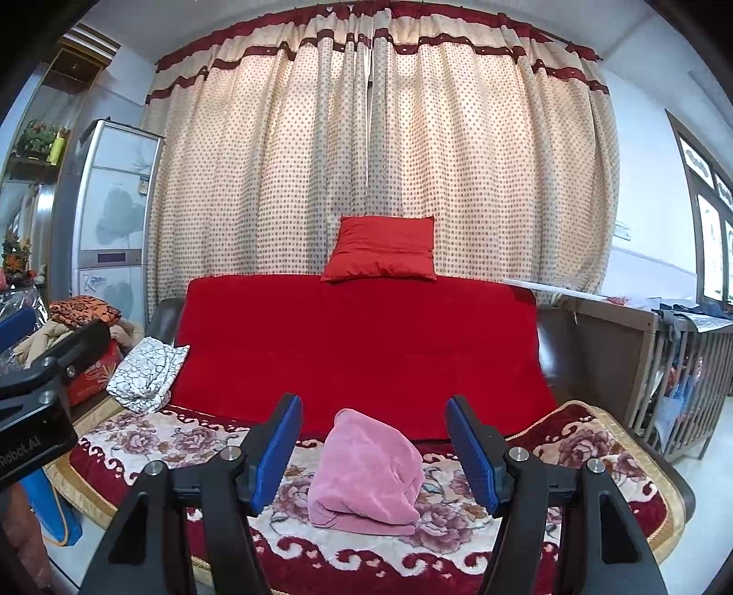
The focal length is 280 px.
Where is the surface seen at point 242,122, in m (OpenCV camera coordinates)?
(-0.654, -1.012, 1.044)

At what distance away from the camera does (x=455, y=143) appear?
1.050 meters

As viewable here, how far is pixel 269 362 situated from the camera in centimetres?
88.3

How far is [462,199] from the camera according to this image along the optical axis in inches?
43.21

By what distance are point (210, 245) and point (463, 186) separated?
1.210 metres

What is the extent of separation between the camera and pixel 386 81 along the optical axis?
3.267ft

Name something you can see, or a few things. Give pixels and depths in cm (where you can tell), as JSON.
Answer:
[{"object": "floral blanket", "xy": [183, 444], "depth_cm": 58.8}, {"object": "red cushion", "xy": [382, 249], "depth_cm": 103.1}, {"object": "wooden crib", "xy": [677, 361]}, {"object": "pink garment", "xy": [366, 476], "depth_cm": 44.9}, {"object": "white patterned folded cloth", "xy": [146, 371], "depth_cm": 76.7}]

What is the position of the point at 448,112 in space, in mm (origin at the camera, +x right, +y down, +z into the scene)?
(364, -990, 1020)

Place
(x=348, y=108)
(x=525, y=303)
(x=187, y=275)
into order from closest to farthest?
(x=525, y=303), (x=348, y=108), (x=187, y=275)

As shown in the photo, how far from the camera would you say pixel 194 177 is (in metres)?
1.098

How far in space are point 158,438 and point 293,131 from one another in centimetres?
134.1

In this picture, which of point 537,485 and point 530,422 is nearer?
point 537,485

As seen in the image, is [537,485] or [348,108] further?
[348,108]

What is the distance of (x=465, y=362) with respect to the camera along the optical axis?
2.726 feet

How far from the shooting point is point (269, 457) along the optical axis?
8.1 cm

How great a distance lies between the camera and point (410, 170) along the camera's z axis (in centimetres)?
114.9

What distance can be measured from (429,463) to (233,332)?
78.6cm

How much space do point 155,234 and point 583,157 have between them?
234.5 cm
